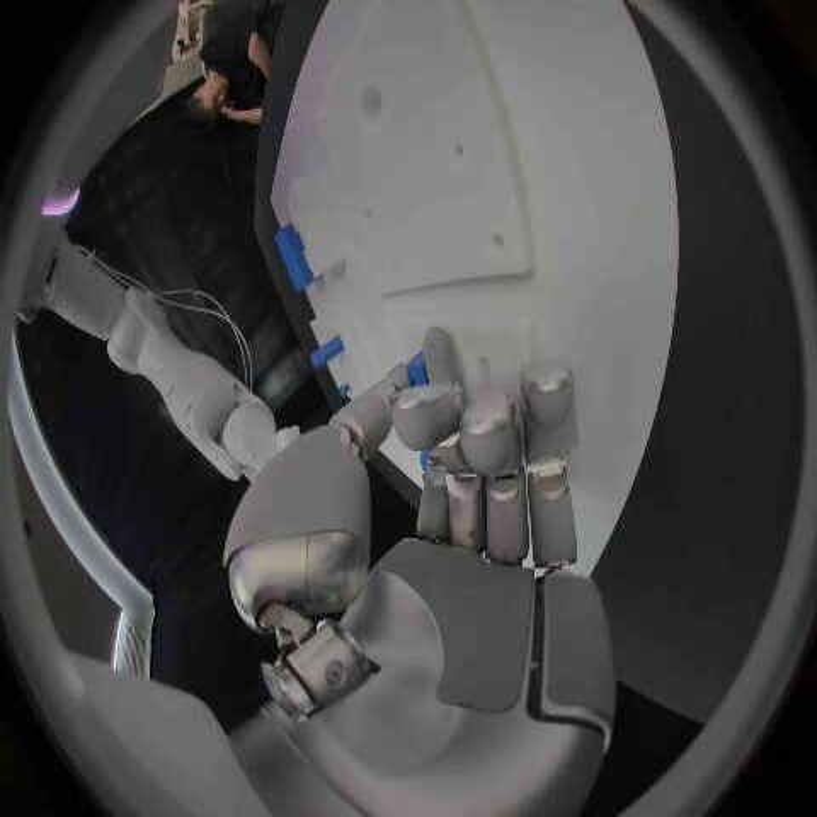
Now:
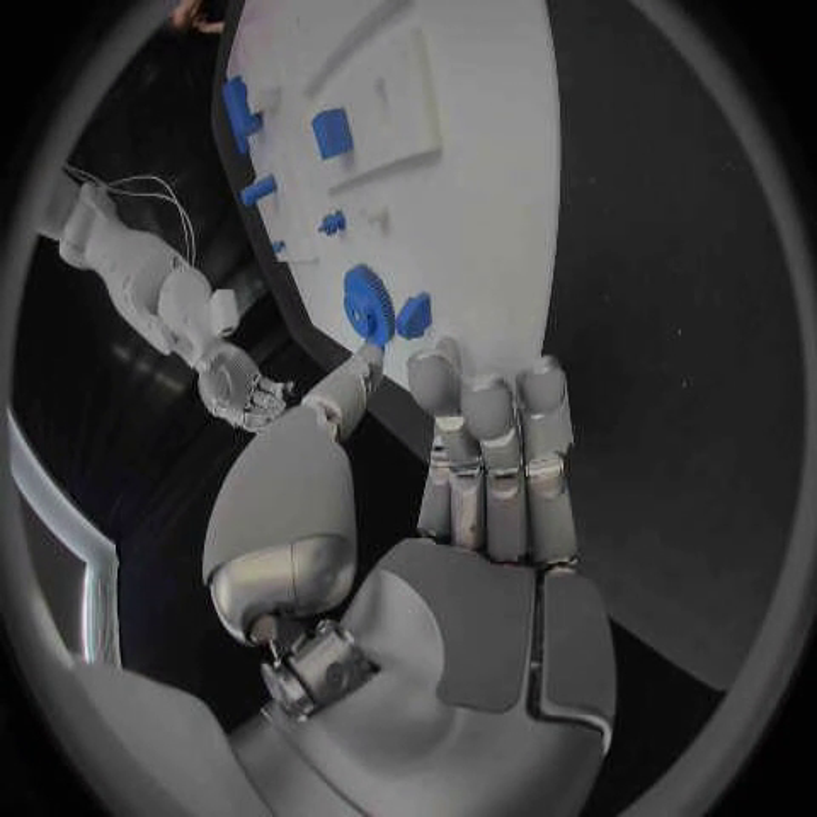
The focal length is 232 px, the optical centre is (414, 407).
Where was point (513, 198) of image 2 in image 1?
[595, 476]
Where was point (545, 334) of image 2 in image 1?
[603, 545]
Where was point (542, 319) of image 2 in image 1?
[602, 540]
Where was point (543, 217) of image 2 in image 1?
[616, 493]
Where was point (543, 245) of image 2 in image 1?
[612, 507]
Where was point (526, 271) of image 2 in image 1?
[596, 515]
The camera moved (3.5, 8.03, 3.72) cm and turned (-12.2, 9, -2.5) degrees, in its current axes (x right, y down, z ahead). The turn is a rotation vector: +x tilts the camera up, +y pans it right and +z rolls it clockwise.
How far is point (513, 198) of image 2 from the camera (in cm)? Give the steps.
In image 1: (595, 476)
Lens distortion: too large to triangulate
Estimated depth ~ 7.7 cm
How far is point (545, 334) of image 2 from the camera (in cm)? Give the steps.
In image 1: (603, 545)
Lens distortion: too large to triangulate
Estimated depth ~ 10.4 cm
